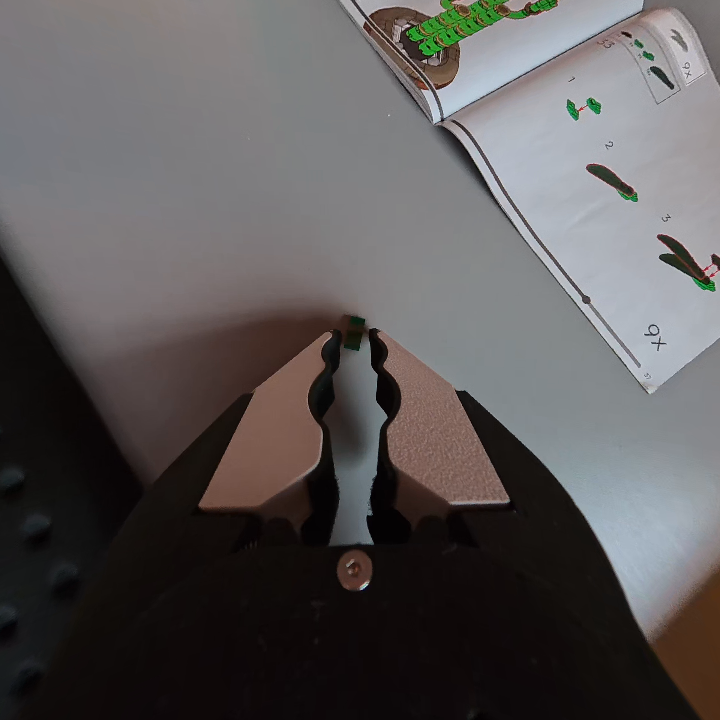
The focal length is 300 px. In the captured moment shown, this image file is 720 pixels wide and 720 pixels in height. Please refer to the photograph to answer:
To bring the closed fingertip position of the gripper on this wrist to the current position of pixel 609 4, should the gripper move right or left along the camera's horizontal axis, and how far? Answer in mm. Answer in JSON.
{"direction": "right", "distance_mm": 163}

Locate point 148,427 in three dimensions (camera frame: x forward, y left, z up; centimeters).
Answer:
(14.5, 10.1, -3.2)

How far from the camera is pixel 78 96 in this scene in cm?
17.1

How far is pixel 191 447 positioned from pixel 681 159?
0.990 feet

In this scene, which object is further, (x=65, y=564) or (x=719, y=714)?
(x=719, y=714)

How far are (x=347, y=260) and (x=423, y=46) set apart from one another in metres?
0.145

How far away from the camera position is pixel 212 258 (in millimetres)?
161

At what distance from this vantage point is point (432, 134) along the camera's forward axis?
0.181 metres

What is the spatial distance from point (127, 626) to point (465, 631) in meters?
0.052

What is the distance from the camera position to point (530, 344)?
0.533ft

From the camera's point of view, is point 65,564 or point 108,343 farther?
point 108,343

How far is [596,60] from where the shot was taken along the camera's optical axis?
18.5 cm

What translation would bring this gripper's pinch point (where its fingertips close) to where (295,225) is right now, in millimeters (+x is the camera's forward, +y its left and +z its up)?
(13, 34, 61)

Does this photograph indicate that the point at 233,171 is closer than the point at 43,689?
No

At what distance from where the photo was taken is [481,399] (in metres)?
0.156

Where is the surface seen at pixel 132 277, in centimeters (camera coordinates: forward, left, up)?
(15.6, 11.7, 4.3)

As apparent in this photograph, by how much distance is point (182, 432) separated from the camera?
0.145m

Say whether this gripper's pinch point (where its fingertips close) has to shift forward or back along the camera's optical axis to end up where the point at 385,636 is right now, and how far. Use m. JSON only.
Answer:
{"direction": "back", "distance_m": 0.110}

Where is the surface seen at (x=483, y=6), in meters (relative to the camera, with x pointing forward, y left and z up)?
(0.190, -0.078, 0.222)

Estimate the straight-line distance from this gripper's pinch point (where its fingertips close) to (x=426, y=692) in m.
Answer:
0.128

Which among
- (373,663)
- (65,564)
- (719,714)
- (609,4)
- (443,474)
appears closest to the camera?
(373,663)

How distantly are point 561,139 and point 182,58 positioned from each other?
230 mm

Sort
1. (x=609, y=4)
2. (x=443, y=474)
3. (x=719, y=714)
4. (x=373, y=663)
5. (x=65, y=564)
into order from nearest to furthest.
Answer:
(x=373, y=663) < (x=443, y=474) < (x=65, y=564) < (x=719, y=714) < (x=609, y=4)

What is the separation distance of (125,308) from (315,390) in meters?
0.124

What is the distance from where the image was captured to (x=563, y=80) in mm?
182

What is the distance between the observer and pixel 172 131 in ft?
0.561
